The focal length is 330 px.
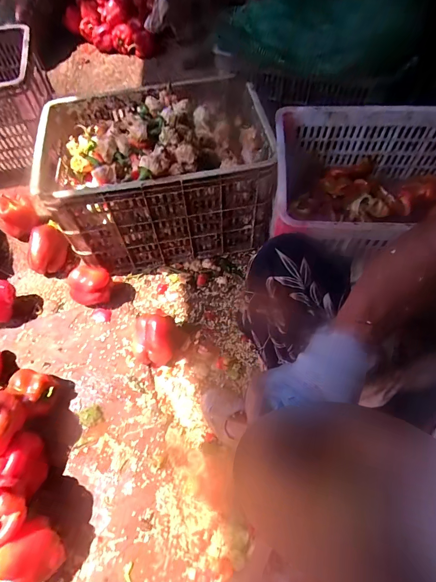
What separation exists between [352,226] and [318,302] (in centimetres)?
24.0

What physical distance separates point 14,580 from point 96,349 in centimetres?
41.7

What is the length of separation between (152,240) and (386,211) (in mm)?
564

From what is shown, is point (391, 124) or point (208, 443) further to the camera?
point (391, 124)

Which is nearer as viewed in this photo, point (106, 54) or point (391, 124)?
point (391, 124)

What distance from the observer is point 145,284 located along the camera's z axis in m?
0.890

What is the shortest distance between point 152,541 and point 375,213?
817 mm

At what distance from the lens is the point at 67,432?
2.265 feet

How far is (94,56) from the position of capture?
1.534 m

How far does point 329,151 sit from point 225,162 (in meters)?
0.317

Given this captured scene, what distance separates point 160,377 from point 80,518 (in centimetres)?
29.4

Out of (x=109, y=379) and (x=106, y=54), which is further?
(x=106, y=54)

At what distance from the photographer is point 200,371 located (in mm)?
767

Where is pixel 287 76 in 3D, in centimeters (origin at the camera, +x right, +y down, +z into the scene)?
(19.6, -60.3, 92.5)

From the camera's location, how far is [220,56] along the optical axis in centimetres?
98.2

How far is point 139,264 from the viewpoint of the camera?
0.905m

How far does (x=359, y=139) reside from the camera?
82.2 cm

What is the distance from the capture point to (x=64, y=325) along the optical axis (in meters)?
0.817

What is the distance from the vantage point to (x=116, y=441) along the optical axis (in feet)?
2.246

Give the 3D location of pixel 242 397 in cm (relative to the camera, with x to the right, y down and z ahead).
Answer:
(5.6, 23.8, 73.6)

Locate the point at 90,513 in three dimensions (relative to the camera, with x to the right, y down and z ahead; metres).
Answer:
(-0.239, 0.418, 0.617)

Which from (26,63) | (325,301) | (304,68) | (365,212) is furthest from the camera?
(26,63)

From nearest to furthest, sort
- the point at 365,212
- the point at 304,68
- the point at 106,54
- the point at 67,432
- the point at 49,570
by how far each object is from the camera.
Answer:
the point at 49,570
the point at 67,432
the point at 365,212
the point at 304,68
the point at 106,54
